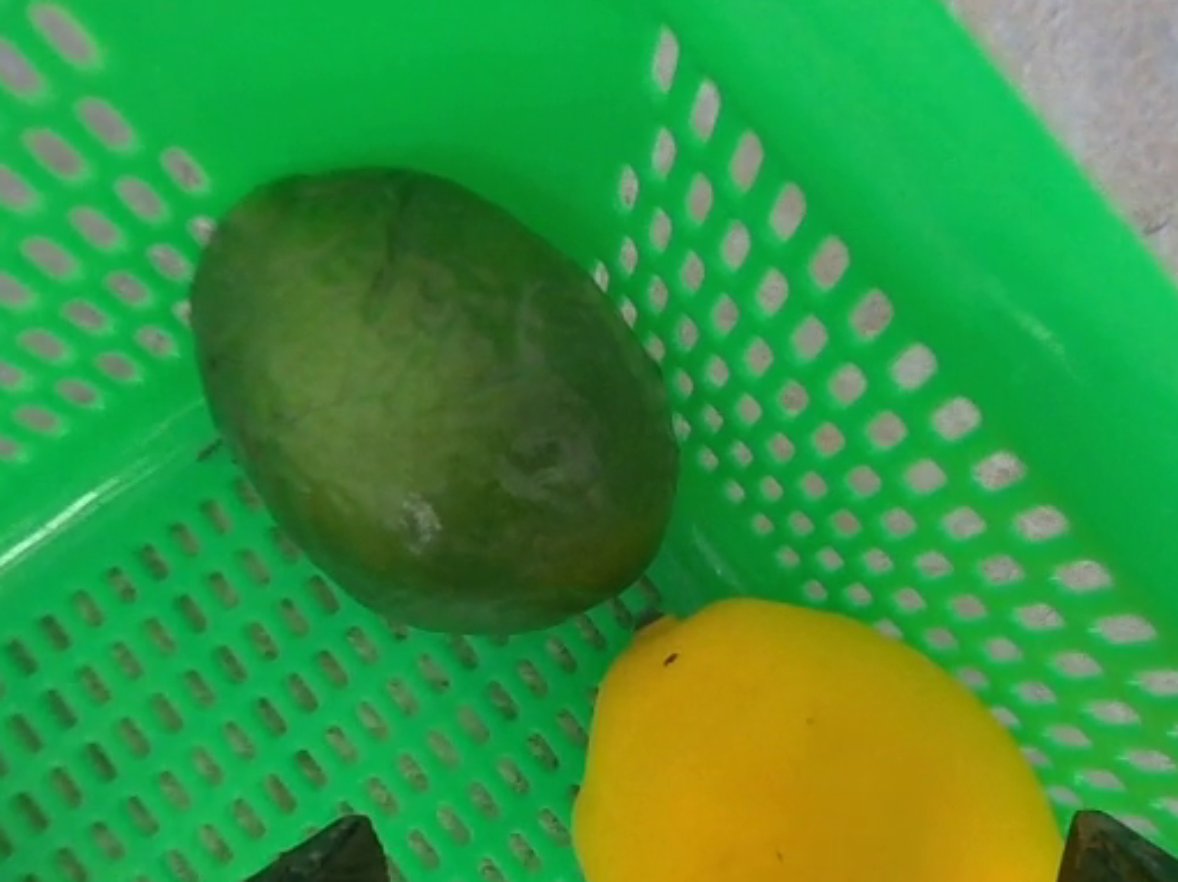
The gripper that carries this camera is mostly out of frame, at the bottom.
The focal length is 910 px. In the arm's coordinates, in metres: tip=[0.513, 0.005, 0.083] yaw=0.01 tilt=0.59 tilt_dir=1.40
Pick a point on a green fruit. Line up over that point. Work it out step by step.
Green fruit: at (435, 400)
Where the gripper would land: (706, 833)
Gap right in the picture ≈ -0.034 m
Gap up in the picture ≈ 0.053 m
Picture right, in the arm's axes = (cos(yaw), sin(yaw)) = (cos(0.01), sin(0.01)) = (1.000, 0.010)
Picture up, in the arm's axes = (-sin(yaw), cos(yaw)) = (-0.010, 1.000)
Move = gap right × picture right + gap up × picture up = -0.034 × (1.000, 0.010) + 0.053 × (-0.010, 1.000) = (-0.035, 0.053) m
Goal = tip + move = (0.513, 0.005) + (-0.035, 0.053) = (0.478, 0.058) m
Distance to move = √((-0.035)² + 0.053²) = 0.064 m
Already lined up (within 0.02 m)? 0.064 ≥ 0.02, so no
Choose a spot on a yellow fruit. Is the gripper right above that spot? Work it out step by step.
Yellow fruit: at (816, 839)
Where the gripper would land: (706, 833)
Gap right in the picture ≈ 0.013 m
Gap up in the picture ≈ 0.000 m
Picture right, in the arm's axes = (cos(yaw), sin(yaw)) = (cos(0.01), sin(0.01)) = (1.000, 0.010)
Picture up, in the arm's axes = (-sin(yaw), cos(yaw)) = (-0.010, 1.000)
Move = gap right × picture right + gap up × picture up = 0.013 × (1.000, 0.010) + 0.000 × (-0.010, 1.000) = (0.013, 0.000) m
Goal = tip + move = (0.513, 0.005) + (0.013, 0.000) = (0.526, 0.005) m
Distance to move = √(0.013² + 0.000²) = 0.013 m
Lined up (within 0.02 m)? 0.013 < 0.02, so yes
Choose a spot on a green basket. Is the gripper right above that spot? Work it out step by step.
Green basket: at (968, 435)
Where the gripper would land: (706, 833)
Gap right in the picture ≈ 0.026 m
Gap up in the picture ≈ 0.046 m
Picture right, in the arm's axes = (cos(yaw), sin(yaw)) = (cos(0.01), sin(0.01)) = (1.000, 0.010)
Picture up, in the arm's axes = (-sin(yaw), cos(yaw)) = (-0.010, 1.000)
Move = gap right × picture right + gap up × picture up = 0.026 × (1.000, 0.010) + 0.046 × (-0.010, 1.000) = (0.026, 0.046) m
Goal = tip + move = (0.513, 0.005) + (0.026, 0.046) = (0.539, 0.051) m
Distance to move = √(0.026² + 0.046²) = 0.053 m
Lined up (within 0.02 m)? 0.053 ≥ 0.02, so no
